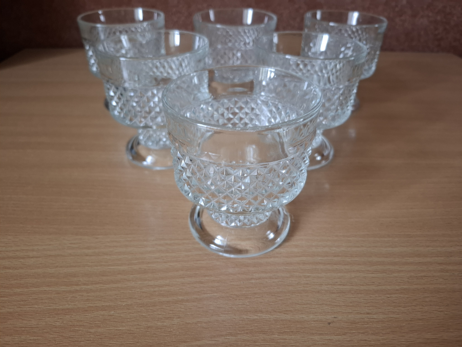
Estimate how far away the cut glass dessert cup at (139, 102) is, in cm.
25.4
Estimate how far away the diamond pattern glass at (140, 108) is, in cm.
25.4
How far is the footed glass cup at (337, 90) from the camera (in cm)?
25.7
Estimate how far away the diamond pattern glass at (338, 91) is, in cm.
25.7
